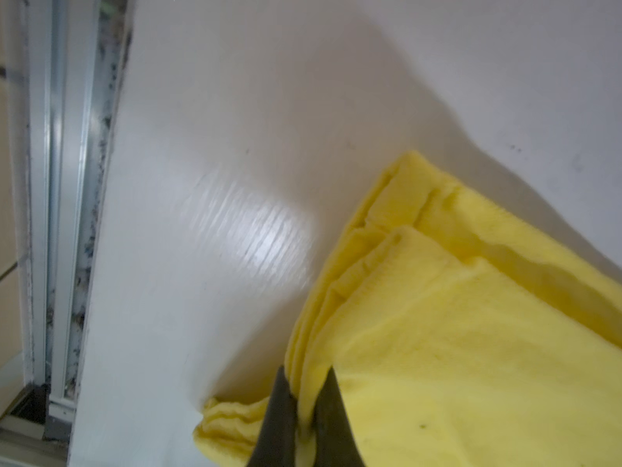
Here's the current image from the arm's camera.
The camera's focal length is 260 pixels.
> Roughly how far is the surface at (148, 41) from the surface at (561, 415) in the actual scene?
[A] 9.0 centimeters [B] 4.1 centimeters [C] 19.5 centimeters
C
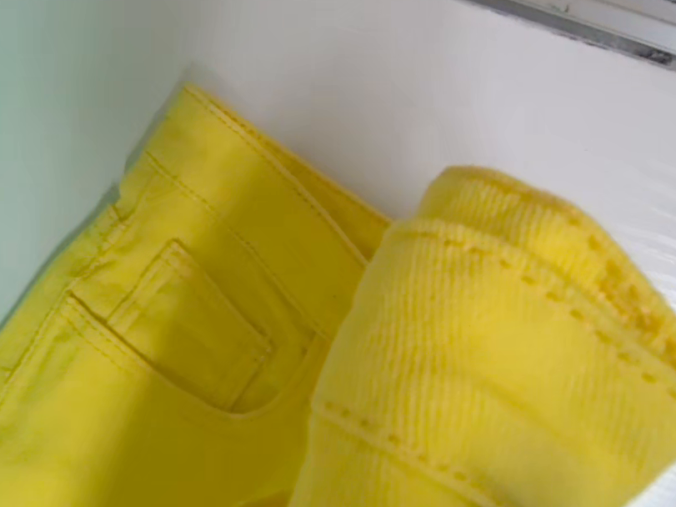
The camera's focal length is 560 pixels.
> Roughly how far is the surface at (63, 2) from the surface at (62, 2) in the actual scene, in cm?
0.1 centimeters.
